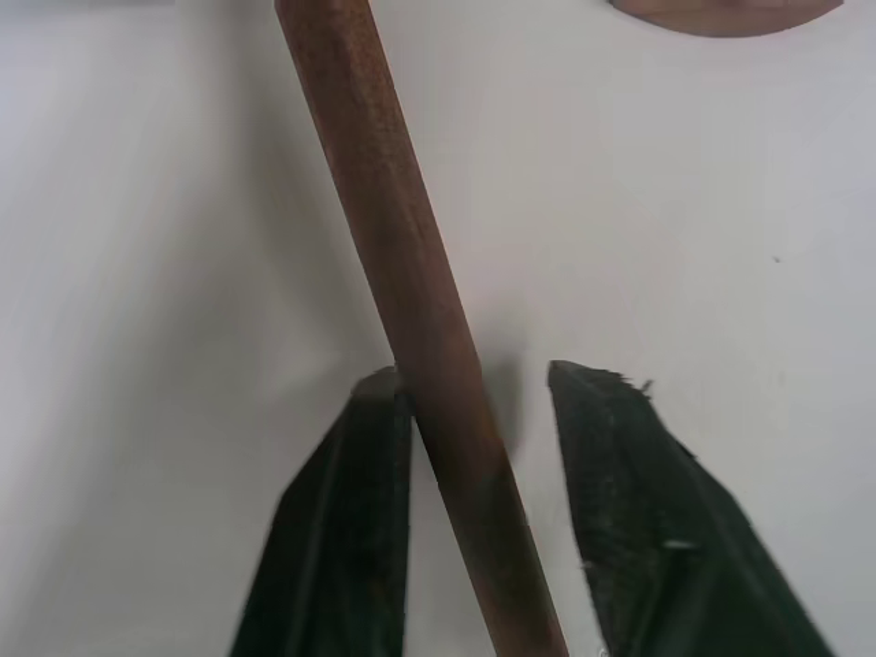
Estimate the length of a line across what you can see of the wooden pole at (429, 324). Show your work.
True span ≈ 1.2 cm
Opposite edges: (389, 338), (463, 314)
Span in pixels = √((463 − 389)² + (338 − 314)²) = 78 px
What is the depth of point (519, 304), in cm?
11.6
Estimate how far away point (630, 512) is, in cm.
6.6
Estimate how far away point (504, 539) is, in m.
0.087
